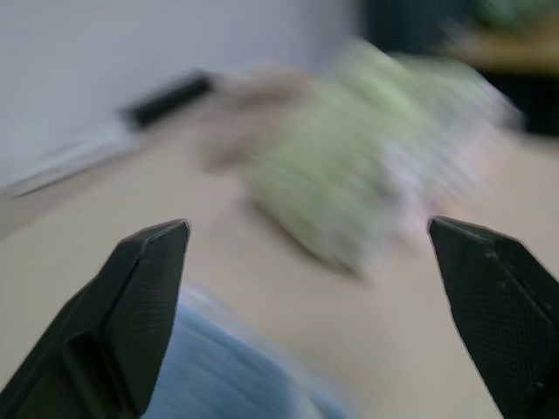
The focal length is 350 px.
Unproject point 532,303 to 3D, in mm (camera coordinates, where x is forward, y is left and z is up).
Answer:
(61, -45, -17)

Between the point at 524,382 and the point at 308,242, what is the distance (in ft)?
0.625

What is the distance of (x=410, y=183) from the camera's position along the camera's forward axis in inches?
8.49

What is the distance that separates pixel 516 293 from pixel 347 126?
20.2 cm

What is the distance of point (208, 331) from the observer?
7.30 inches

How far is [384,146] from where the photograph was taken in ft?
0.725

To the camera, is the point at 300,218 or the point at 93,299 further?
the point at 300,218

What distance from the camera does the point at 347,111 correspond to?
0.850ft

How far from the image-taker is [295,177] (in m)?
0.261

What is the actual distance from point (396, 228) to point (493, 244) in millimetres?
166

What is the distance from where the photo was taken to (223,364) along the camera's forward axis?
0.557 ft

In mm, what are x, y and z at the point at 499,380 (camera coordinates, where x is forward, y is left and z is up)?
(71, -46, -35)

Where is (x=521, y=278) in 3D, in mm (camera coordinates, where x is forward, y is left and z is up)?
(65, -46, -13)

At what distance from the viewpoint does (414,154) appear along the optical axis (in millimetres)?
212

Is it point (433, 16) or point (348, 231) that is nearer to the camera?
point (348, 231)

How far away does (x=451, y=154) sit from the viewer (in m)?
0.231

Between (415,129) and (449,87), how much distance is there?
40 mm

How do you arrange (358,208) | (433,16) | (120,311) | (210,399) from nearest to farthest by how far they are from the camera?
(120,311), (210,399), (358,208), (433,16)

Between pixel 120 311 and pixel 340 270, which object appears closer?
pixel 120 311

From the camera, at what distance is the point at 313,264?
25.9 cm

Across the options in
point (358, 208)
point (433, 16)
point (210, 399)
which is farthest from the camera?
point (433, 16)

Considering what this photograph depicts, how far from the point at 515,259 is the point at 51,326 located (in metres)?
0.089
